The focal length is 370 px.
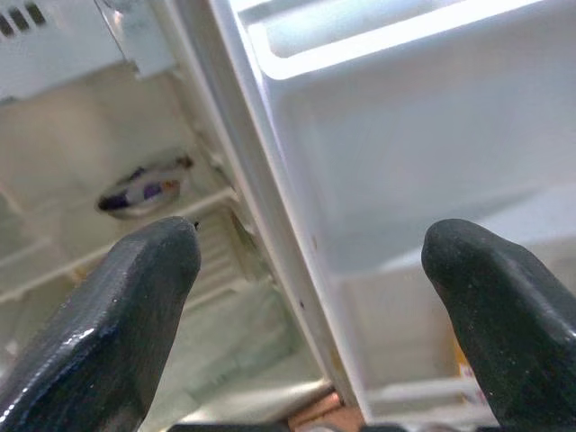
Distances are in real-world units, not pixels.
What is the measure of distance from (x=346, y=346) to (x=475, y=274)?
391 mm

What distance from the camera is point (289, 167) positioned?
11.85 inches

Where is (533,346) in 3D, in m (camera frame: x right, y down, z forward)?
(0.041, 0.022, 0.062)

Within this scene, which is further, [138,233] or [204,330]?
[204,330]

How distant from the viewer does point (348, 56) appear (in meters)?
0.251

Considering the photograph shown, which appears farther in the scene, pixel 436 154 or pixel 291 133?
pixel 436 154

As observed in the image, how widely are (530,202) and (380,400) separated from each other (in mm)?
328

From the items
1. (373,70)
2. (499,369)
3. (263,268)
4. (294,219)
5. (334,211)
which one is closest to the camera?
(499,369)

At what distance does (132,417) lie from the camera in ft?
0.224

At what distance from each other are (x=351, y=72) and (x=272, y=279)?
43.9 centimetres

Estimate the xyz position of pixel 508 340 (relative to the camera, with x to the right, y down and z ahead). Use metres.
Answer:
(0.041, 0.024, 0.069)

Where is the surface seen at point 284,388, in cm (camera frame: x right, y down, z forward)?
(-1.1, 33.7, 71.5)

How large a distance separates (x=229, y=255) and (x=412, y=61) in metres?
0.492

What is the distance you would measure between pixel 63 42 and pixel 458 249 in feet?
1.467

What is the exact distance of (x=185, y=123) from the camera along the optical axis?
71.4cm

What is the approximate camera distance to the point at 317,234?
35.2cm

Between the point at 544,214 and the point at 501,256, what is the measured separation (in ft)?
1.195

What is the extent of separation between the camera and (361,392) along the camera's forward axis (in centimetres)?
49.8

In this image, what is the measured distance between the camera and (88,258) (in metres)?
0.506

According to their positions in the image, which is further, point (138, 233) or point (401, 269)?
point (401, 269)

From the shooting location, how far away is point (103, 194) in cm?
59.8

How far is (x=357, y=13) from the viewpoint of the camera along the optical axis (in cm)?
25.1

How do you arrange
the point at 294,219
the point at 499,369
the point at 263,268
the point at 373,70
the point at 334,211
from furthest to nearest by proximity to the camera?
the point at 263,268
the point at 334,211
the point at 294,219
the point at 373,70
the point at 499,369
